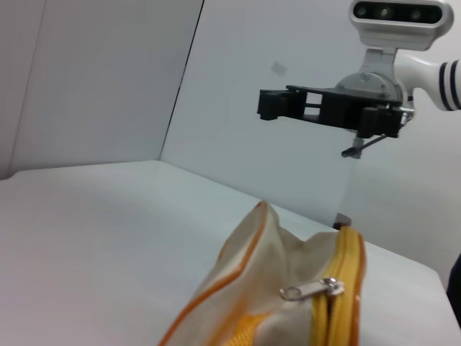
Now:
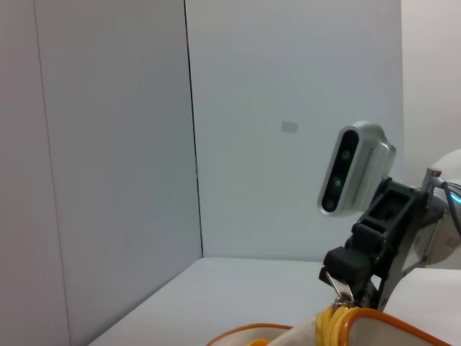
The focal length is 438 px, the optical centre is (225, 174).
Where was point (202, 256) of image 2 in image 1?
[158, 158]
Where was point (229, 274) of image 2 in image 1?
[175, 178]
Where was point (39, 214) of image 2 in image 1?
[21, 32]
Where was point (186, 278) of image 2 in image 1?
[135, 166]
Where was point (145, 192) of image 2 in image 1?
[125, 71]
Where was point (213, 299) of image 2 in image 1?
[151, 186]
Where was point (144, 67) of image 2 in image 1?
out of view
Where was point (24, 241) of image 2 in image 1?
out of view
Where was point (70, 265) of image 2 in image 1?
[33, 94]
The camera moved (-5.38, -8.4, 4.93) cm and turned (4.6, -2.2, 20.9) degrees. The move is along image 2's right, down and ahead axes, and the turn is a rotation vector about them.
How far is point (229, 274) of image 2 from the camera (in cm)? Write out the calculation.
In image 1: (175, 178)
Lens distortion: small
With the camera's turn undone = (175, 178) rotated by (-4.6, 2.2, -20.9) degrees = (202, 227)
Parallax in y = 227 - 274 = -47 px
Pixels from centre = 227 - 174 = 53 px
Depth = (focal length * move down - pixels from centre * move ahead) / parallax = (438 * (-8.4) - 53 * 4.93) / (-47) = (-3679.2 - 261.29) / (-47) = -3940.49 / (-47) = 83.8 cm
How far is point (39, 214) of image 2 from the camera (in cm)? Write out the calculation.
In image 1: (21, 32)
Lens distortion: small
With the camera's turn undone = (21, 32) rotated by (-4.6, 2.2, -20.9) degrees = (14, 147)
Parallax in y = 147 - 214 = -67 px
Pixels from centre = 147 - 174 = -27 px
Depth = (focal length * move down - pixels from centre * move ahead) / parallax = (438 * (-8.4) - (-27) * 4.93) / (-67) = (-3679.2 - (-133.11)) / (-67) = -3546.09 / (-67) = 52.9 cm
